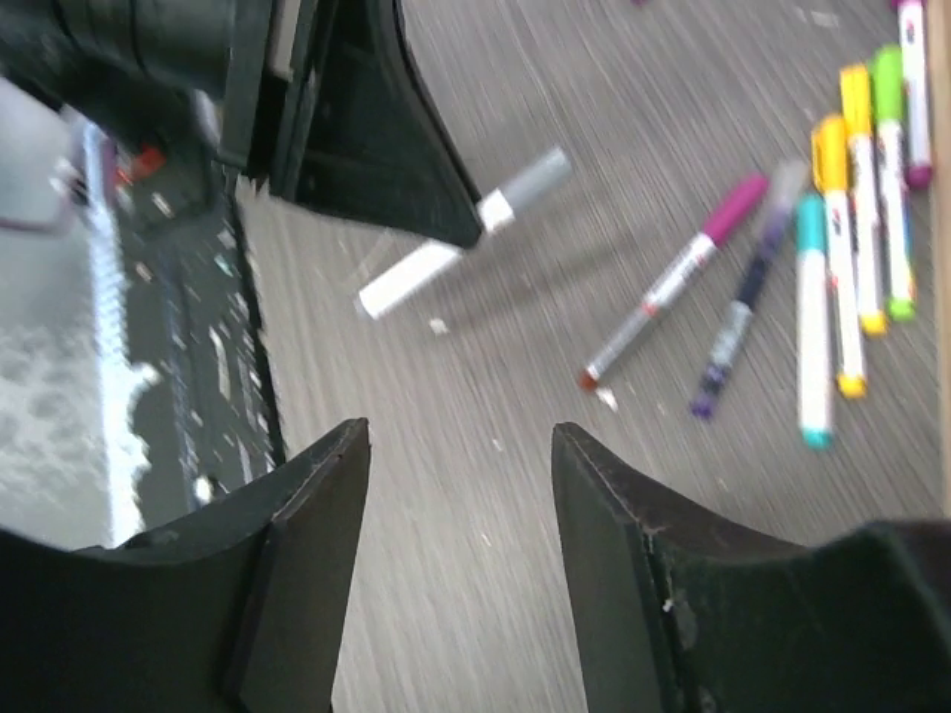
how far sideways is the purple cap at (748, 193) from the tool tip
Give it in millimetres. No need to be exact. Digits only. Positive means right. Answer: 145
Whether the yellow cap at (829, 152) is to the gripper's right. Answer: Yes
How far to go forward till I'm level with the purple cap at (748, 193)? Give it in millimetres. No need to be exact. Digits only. Answer: 174
How big is the gap between the gripper tips and the blue cap at (810, 211)? Give it in millimetres. No need to be exact. Digits only. Answer: 235
